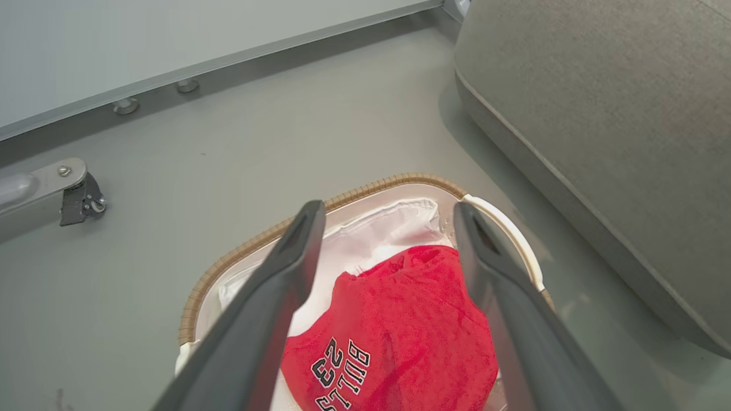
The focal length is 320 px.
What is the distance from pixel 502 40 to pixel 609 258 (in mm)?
321

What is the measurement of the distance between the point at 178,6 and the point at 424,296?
506 mm

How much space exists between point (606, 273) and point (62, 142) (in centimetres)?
90.1

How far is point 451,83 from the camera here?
25.44 inches

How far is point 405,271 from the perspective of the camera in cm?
31.5

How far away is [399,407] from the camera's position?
26.5 cm

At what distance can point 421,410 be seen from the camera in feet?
0.856

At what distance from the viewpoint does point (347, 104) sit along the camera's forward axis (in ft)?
1.981

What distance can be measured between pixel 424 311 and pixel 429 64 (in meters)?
0.568

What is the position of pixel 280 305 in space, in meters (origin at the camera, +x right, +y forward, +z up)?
(-0.019, 0.073, -0.022)

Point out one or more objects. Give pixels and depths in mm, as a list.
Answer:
- red garment (406, 343): 276 mm
- white basket (248, 247): 301 mm

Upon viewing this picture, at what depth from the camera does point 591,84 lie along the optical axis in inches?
12.38

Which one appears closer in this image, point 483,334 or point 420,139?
point 483,334

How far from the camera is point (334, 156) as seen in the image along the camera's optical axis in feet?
1.781

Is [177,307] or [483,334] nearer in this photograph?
[483,334]

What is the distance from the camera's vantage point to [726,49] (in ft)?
0.743

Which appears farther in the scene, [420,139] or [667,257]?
[420,139]

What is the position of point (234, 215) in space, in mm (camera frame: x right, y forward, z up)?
(-192, 482, -14)
